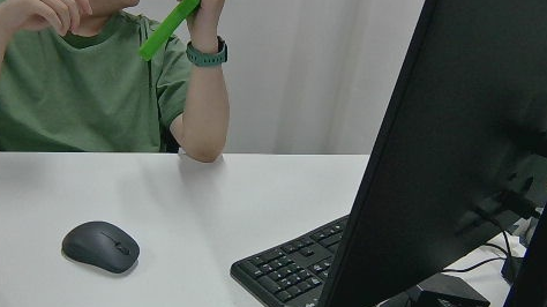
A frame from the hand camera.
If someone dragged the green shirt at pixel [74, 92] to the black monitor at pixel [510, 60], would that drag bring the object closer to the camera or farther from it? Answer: closer
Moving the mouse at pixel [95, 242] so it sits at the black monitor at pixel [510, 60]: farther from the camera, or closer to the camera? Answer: closer
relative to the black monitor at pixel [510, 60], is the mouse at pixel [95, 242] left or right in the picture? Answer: left
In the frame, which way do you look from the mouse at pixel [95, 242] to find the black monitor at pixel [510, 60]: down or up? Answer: up
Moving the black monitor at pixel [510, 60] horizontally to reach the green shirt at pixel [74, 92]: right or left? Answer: left
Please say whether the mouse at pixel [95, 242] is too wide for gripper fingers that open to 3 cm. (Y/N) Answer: Y
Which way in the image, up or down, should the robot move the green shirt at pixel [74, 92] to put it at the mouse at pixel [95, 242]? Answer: down
